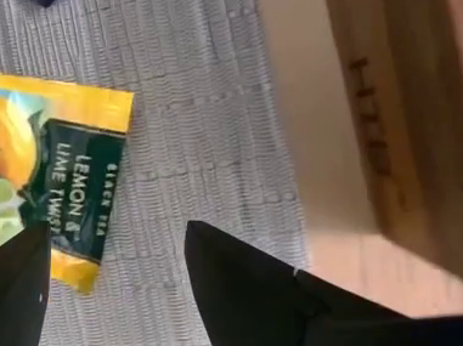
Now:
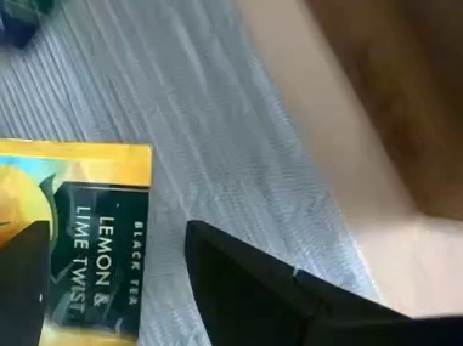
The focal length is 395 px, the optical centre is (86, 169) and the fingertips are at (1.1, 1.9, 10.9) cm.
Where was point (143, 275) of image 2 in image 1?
[111, 212]
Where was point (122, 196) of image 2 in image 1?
[99, 138]
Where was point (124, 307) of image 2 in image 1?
[92, 237]
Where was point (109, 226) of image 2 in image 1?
[85, 164]
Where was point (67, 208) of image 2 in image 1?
[49, 143]
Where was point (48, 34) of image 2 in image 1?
out of view
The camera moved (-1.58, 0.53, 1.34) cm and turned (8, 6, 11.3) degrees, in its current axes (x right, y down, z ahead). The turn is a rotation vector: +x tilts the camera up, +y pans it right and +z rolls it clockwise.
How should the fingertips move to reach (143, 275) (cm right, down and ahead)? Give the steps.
Same point in image 1: (111, 212)
Lens distortion: small
Without the rotation = (111, 212) rotated by (-8, -6, -11.3) degrees = (84, 267)
Disparity in x = 84 − 143 = -59 px
Pixels from centre = 84 − 86 = -2 px
Depth = (focal length × move right − pixels from centre × move ahead) / disparity = (395 × (-1.58) − (-2) × 1.34) / (-59) = (-624.1 − (-2.68)) / (-59) = -621.42 / (-59) = 10.5 cm
Right of the camera = (x − centre x) × depth / focal length = (143 − 86) × 10.5 / 395 = 1.5 cm
Down from the camera = (y − centre y) × depth / focal length = (275 − 169) × 10.5 / 395 = 2.8 cm
Offset = (right, down, depth) − fingertips = (1.5, 2.8, 10.5) − (1.1, 1.9, 10.9) = (0.4, 0.9, -0.4) cm
Between the fingers? yes
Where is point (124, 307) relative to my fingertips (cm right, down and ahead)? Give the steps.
Same point in image 1: (92, 237)
Lens distortion: small
Without the rotation = (92, 237) rotated by (-8, -6, -11.3) degrees = (70, 297)
Disparity in x = 70 − 124 = -54 px
Pixels from centre = 70 − 86 = -16 px
Depth = (focal length × move right − pixels from centre × move ahead) / disparity = (395 × (-1.58) − (-16) × 1.34) / (-54) = (-624.1 − (-21.44)) / (-54) = -602.66 / (-54) = 11.2 cm
Right of the camera = (x − centre x) × depth / focal length = (124 − 86) × 11.2 / 395 = 1.1 cm
Down from the camera = (y − centre y) × depth / focal length = (307 − 169) × 11.2 / 395 = 3.9 cm
Offset = (right, down, depth) − fingertips = (1.1, 3.9, 11.2) − (1.1, 1.9, 10.9) = (0.0, 2.0, 0.3) cm
Between the fingers? no
